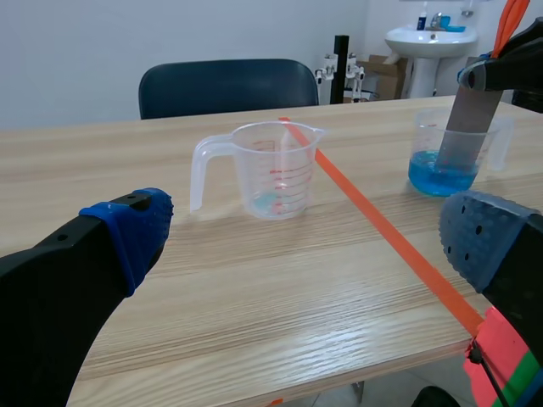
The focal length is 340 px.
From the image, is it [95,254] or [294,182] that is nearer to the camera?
[95,254]

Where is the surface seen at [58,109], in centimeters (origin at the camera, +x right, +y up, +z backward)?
(-105.3, 48.6, -160.6)

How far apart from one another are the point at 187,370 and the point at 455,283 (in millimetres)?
227

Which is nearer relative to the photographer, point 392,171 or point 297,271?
point 297,271

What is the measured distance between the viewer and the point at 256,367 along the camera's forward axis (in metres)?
0.22

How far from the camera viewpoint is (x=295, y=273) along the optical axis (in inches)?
11.61

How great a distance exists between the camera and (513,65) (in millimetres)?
310

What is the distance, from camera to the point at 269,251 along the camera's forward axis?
0.32m

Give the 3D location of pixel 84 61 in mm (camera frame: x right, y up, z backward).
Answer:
(-906, 707, -1574)

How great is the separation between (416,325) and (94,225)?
0.786 feet

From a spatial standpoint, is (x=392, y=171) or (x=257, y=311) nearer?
(x=257, y=311)

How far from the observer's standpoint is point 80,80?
1.60 metres

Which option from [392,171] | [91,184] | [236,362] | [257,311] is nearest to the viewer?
[236,362]

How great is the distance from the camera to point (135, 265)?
9.6 cm

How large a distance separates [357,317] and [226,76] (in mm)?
712

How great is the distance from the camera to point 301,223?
14.13 inches

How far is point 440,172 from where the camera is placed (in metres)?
0.39

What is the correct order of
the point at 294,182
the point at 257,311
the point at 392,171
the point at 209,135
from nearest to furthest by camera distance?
the point at 257,311 → the point at 294,182 → the point at 392,171 → the point at 209,135

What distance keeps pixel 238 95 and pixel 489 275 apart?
80.4 cm

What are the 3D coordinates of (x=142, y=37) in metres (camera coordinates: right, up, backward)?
(-0.664, 0.868, -1.667)

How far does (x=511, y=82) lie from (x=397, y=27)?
2.76m

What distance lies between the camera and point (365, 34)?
8.462 feet
